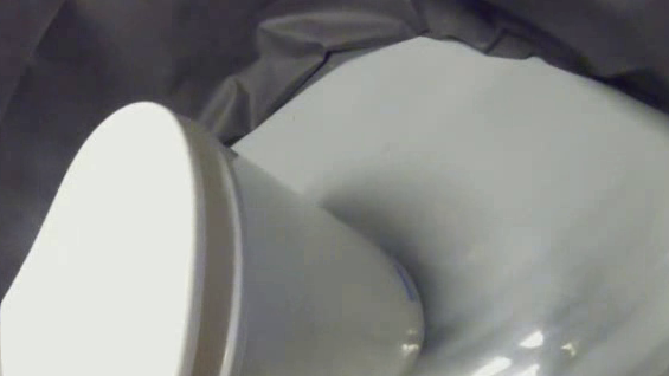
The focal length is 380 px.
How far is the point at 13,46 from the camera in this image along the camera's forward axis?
1.789 feet

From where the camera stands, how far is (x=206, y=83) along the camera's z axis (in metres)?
0.909

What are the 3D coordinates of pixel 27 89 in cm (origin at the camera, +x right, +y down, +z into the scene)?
(-64.4, -30.5, 62.4)

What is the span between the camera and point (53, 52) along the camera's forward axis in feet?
2.038

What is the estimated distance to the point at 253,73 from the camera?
3.133ft

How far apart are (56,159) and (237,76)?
1.715 feet

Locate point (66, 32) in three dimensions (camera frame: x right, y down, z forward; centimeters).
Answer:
(-52.9, -43.5, 61.5)

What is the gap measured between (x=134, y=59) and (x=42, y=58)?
21.9 cm

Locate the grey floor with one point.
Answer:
[513, 220]

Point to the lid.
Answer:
(104, 290)

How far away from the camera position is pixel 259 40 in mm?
910

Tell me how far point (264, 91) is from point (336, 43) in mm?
243

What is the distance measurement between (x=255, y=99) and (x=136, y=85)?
0.309 meters

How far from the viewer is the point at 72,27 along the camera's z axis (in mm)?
617

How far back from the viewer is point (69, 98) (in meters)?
0.706

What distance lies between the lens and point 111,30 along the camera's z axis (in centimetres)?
67.7
